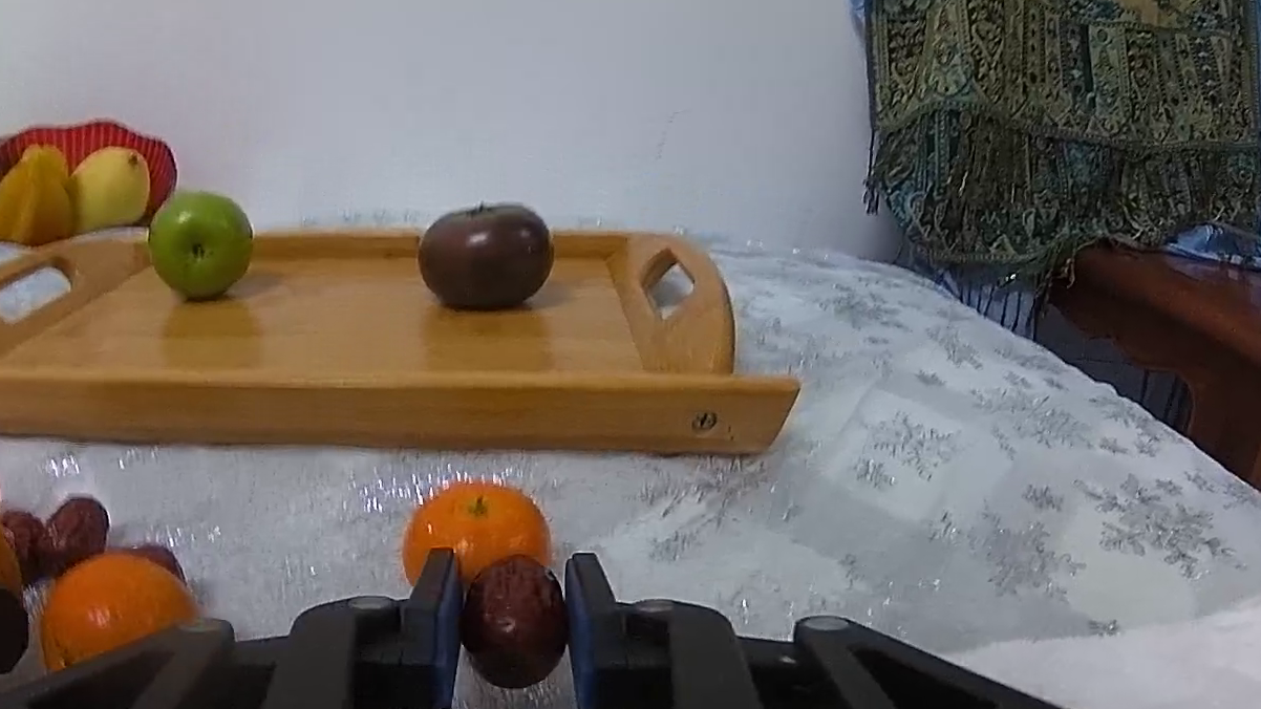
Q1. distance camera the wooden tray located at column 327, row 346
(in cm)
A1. 34 cm

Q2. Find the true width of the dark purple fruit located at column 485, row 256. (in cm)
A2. 7 cm

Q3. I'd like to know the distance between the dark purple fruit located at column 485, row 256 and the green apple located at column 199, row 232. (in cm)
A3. 15 cm

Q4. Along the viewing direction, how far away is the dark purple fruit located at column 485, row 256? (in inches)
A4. 14 in

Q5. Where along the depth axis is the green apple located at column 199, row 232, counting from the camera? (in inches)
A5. 15 in

